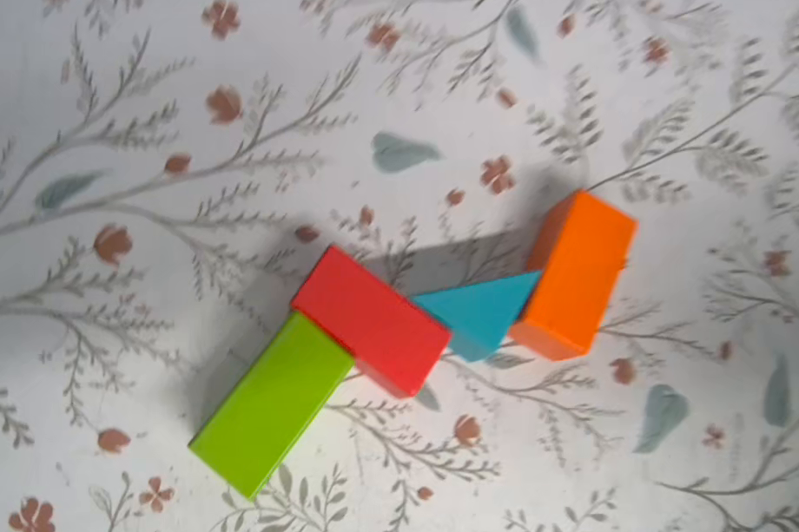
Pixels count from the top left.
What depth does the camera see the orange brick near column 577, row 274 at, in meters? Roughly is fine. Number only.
0.24
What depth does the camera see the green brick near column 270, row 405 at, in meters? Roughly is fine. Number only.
0.21
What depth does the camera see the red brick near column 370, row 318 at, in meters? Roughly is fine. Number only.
0.22
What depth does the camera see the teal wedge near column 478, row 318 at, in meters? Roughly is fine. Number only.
0.23
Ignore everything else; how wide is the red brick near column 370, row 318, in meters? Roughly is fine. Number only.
0.03
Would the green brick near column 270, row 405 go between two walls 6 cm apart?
Yes.
